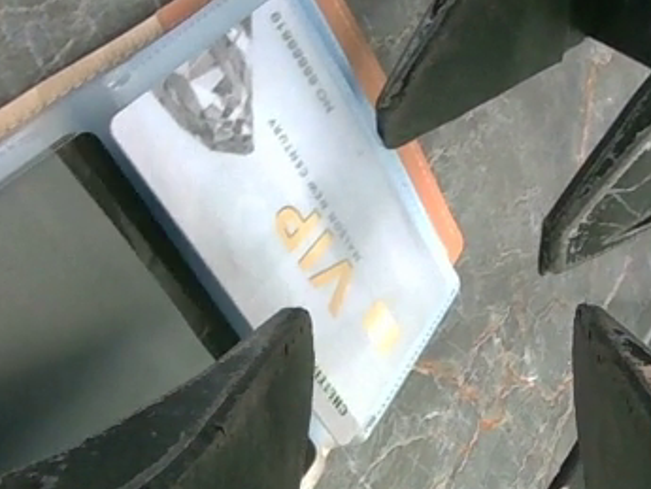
the spot at (546, 420) vs the spot at (6, 459) farther - The spot at (546, 420).
depth reading for the spot at (233, 184) - 6.6 in.
measured depth of the spot at (578, 33) - 8.5 in.
distance from camera to the spot at (14, 127) - 6.0 in.
the spot at (648, 327) distance from viewpoint - 13.9 in.
the spot at (261, 168) camera range - 6.8 in.
